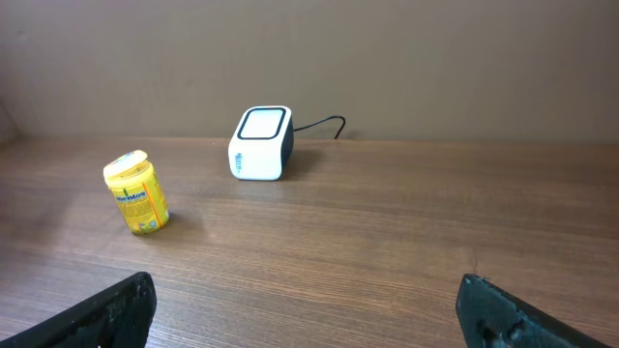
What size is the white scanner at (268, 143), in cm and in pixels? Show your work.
Real span: about 10.6 cm
Opposite edges: (229, 143), (293, 143)
Apparent span = 293 - 229 = 64 px
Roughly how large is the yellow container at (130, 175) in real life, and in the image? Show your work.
Real span: about 10.2 cm
Opposite edges: (121, 157), (156, 228)
Apparent span = sqrt((156 - 121)^2 + (228 - 157)^2) = 79 px
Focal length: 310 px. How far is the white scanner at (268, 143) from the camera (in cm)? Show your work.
Depth = focal length * real span / apparent span = 310 * 10.6 / 64 = 51.3 cm
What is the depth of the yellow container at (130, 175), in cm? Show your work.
Depth = focal length * real span / apparent span = 310 * 10.2 / 79 = 40.0 cm
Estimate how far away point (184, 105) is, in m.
0.711
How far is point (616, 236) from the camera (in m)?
0.336
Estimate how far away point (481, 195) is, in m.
0.422
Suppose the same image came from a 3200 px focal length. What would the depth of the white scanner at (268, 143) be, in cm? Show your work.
Depth = focal length * real span / apparent span = 3200 * 10.6 / 64 = 530.0 cm
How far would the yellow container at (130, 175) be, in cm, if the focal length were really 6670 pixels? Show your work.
Depth = focal length * real span / apparent span = 6670 * 10.2 / 79 = 861.2 cm
